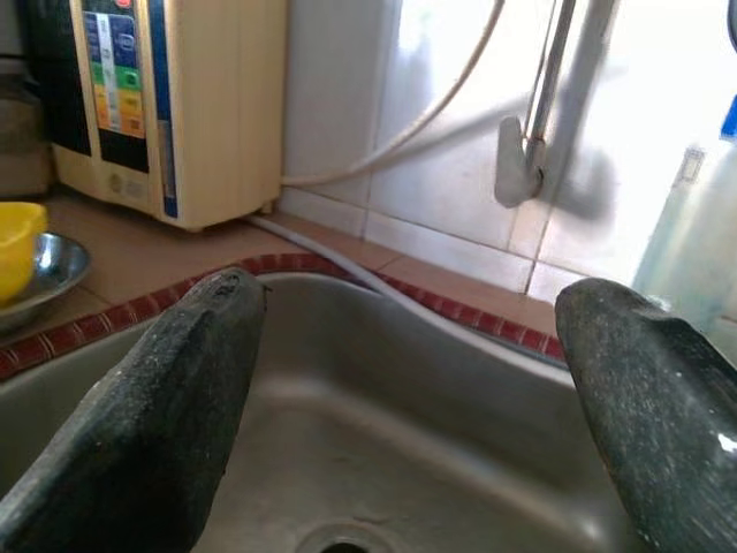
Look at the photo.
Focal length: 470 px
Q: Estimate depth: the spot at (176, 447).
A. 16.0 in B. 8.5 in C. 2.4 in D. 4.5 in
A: C.
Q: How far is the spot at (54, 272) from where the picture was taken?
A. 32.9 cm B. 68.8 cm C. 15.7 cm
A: A.
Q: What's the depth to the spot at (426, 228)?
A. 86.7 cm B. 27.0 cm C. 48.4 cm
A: C.
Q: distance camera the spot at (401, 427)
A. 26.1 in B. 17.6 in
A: B.
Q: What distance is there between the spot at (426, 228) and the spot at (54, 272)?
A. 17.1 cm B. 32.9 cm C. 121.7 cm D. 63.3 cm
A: B.
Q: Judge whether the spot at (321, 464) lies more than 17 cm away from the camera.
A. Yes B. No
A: A.
